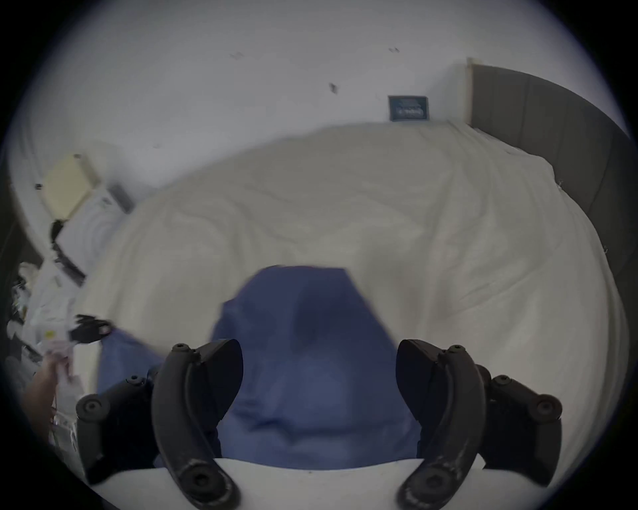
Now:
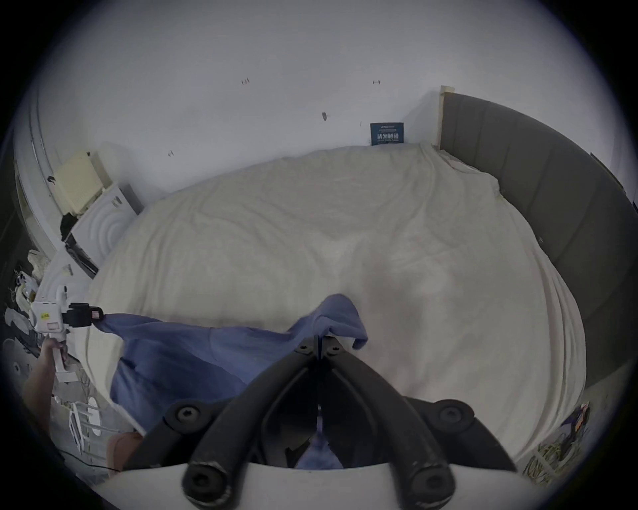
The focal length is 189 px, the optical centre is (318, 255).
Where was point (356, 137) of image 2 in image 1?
[372, 112]
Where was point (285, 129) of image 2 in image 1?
[285, 105]
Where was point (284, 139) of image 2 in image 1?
[284, 118]
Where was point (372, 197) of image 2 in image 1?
[414, 178]
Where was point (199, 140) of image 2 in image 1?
[186, 128]
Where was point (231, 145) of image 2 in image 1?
[221, 130]
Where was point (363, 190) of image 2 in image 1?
[398, 169]
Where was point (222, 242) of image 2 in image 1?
[191, 252]
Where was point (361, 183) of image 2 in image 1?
[391, 159]
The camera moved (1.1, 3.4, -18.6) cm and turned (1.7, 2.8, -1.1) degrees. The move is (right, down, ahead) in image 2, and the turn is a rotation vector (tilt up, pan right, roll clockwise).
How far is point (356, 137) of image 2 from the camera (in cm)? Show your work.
In image 1: (372, 112)
Lens distortion: too large to triangulate
Depth by eye ≈ 83.3 cm
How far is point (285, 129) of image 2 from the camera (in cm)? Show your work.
In image 1: (285, 105)
Lens distortion: too large to triangulate
Depth by eye ≈ 81.3 cm
